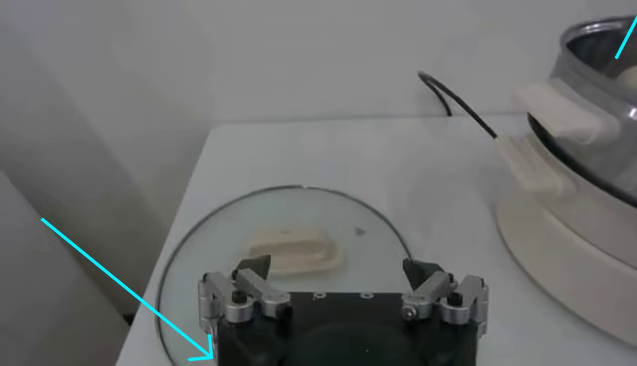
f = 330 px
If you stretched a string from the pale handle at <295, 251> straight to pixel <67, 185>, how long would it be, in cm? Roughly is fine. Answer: Around 61 cm.
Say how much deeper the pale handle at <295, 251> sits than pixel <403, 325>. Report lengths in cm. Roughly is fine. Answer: Around 19 cm.
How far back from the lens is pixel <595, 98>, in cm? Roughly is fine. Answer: Around 25 cm.
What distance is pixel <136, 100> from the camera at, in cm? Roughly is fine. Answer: Around 57 cm.
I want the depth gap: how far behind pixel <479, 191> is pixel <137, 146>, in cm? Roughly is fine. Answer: Around 16 cm.
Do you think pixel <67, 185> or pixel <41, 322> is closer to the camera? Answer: Pixel <41, 322>.
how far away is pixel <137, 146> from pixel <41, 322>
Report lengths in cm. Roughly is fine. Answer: Around 34 cm.
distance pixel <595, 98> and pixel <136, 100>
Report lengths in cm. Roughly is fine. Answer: Around 63 cm.
